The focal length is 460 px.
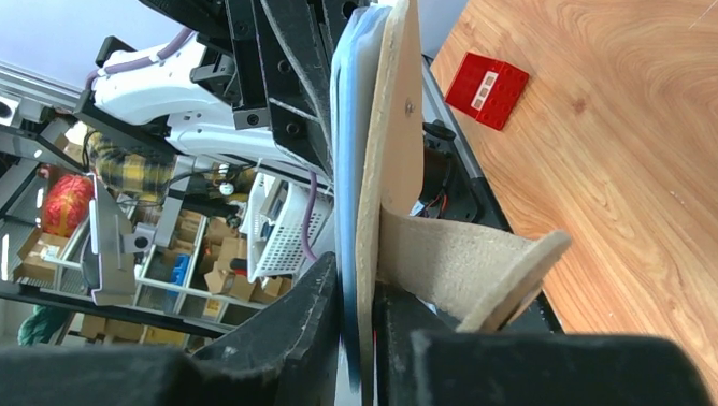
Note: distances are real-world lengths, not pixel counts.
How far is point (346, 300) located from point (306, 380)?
36 mm

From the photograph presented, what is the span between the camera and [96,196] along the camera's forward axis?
68.9cm

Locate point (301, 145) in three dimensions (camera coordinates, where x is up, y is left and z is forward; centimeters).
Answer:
(2.8, 2.7, 22.4)

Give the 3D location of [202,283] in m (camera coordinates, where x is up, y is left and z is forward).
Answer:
(-0.741, 1.439, 4.303)

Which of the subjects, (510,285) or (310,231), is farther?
(310,231)

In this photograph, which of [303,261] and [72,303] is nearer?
[303,261]

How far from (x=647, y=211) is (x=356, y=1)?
0.233 m

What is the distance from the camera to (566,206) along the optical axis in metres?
0.361

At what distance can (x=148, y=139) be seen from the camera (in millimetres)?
524

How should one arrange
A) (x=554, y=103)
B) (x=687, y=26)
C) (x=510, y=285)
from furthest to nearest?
(x=554, y=103) > (x=687, y=26) > (x=510, y=285)

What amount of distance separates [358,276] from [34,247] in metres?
5.016

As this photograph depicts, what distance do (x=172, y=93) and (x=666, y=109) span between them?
1.299 feet

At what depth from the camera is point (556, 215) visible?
1.209ft

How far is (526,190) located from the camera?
0.412 meters

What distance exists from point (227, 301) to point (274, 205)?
11.674ft

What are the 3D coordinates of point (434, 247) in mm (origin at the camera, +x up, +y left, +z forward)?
(-11, -18, 111)

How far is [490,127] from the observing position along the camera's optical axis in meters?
0.501

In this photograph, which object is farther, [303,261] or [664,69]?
[303,261]

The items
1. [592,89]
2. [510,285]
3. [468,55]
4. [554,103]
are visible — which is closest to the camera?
[510,285]

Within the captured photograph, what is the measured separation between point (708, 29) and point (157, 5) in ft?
1.147

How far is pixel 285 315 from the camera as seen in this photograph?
9.3 cm

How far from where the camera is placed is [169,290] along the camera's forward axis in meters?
4.289

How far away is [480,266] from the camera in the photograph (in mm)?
103
